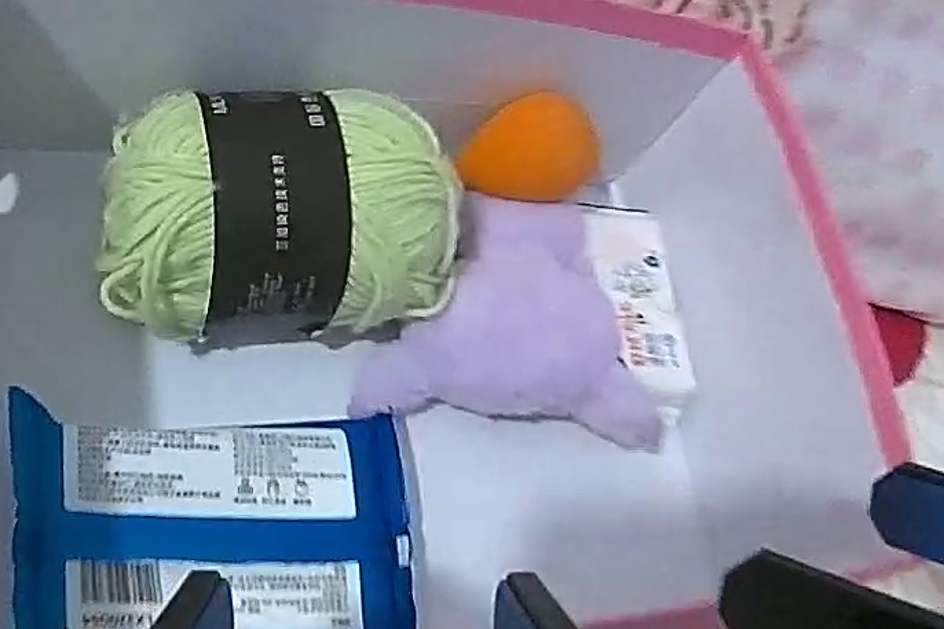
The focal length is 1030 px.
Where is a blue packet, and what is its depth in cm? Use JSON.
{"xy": [300, 509], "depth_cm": 31.1}
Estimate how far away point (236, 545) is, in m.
0.30
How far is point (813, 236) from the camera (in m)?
0.33
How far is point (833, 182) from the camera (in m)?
0.42
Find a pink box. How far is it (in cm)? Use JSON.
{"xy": [55, 32], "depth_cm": 30.4}
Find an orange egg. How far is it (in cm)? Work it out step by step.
Location: (537, 150)
Edge pixels: (493, 194), (581, 106)
Span in pixels = √((581 − 493)² + (194 − 106)²) = 124 px
Actual span ≈ 4.7 cm
Depth = focal length × actual span / span in pixels = 1030 × 4.7 / 124 = 39.0 cm
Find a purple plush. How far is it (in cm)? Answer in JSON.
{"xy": [522, 343], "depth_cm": 34.4}
